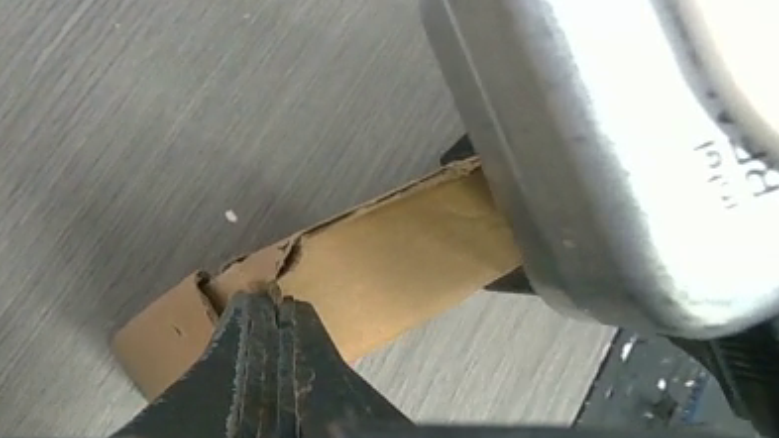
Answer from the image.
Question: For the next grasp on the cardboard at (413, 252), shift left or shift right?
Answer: Right, no doubt.

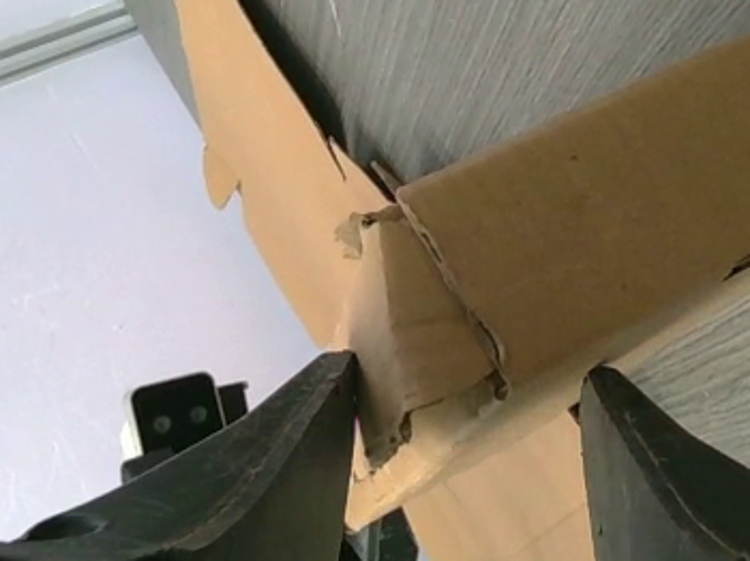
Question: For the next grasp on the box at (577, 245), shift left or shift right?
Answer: Right, no doubt.

